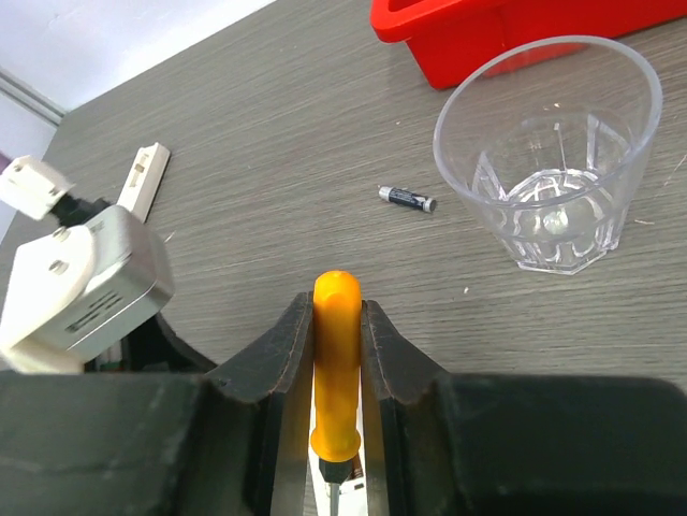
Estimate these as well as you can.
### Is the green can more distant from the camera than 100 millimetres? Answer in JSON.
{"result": null}

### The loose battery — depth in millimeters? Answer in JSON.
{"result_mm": 281}

